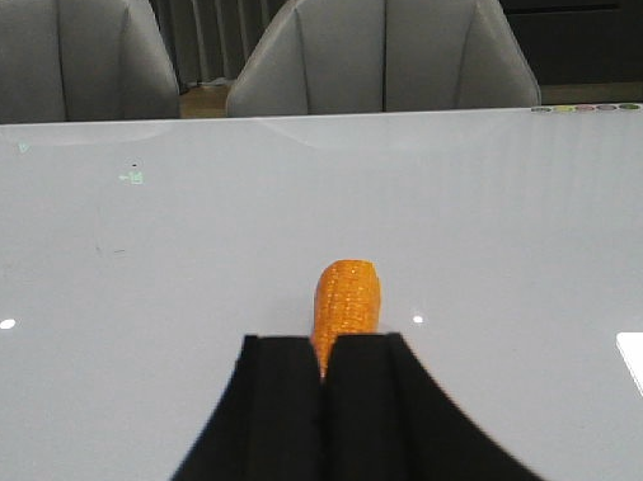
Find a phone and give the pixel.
This image doesn't seem to have a phone in it.

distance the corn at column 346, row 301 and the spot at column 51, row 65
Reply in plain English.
The distance from the corn at column 346, row 301 to the spot at column 51, row 65 is 101 centimeters.

